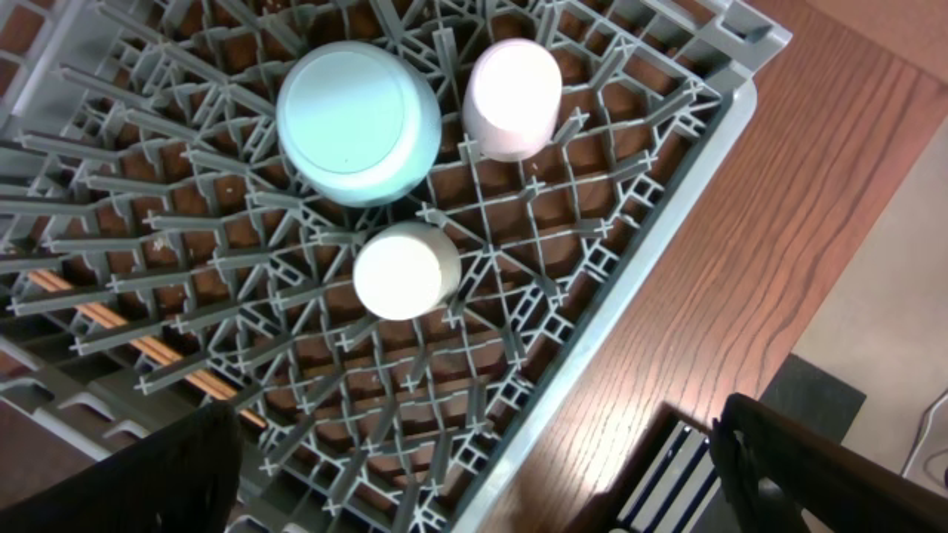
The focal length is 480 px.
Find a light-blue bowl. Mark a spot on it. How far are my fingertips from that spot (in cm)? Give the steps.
Where the fingertips would meet: at (468, 440), depth ≈ 9.5 cm
Light-blue bowl: at (357, 102), depth ≈ 31.8 cm
Forward = object depth − fingertip depth = 31.8 − 9.5 = 22.3 cm
Right of the fingertips ≈ -7.4 cm
Down from the fingertips ≈ -14.2 cm
Total distance = √(forward² + right² + down²) = √(22.3² + (-7.4)² + (-14.2)²) = 27.5 cm
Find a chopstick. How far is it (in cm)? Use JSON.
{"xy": [159, 353], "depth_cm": 41.3}
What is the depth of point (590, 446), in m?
0.426
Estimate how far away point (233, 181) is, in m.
0.416
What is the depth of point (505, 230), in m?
0.408
